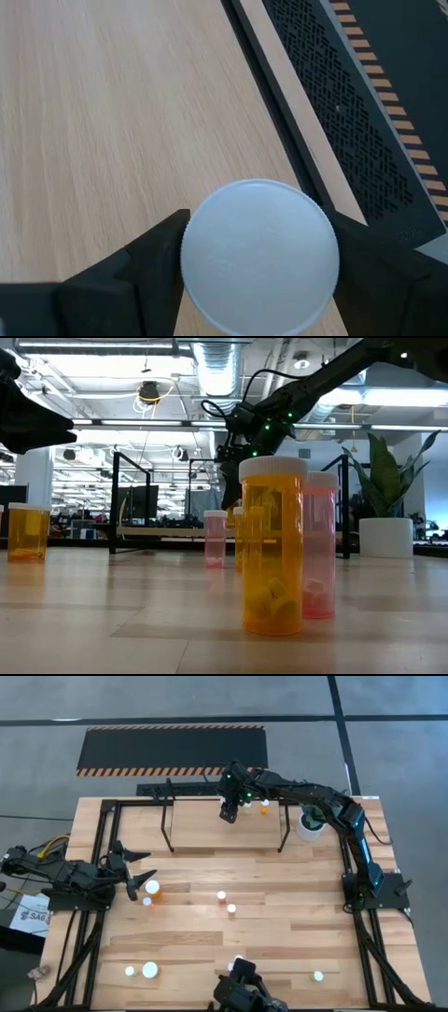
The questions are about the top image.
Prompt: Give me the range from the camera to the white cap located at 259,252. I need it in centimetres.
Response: It's 7.8 cm away.

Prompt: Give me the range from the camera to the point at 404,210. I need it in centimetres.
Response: It's 49.0 cm away.

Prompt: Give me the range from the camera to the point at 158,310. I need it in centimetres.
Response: It's 7.1 cm away.

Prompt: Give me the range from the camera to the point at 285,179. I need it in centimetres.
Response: It's 15.7 cm away.

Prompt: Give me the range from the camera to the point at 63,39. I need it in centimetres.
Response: It's 16.7 cm away.

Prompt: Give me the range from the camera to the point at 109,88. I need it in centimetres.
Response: It's 16.2 cm away.

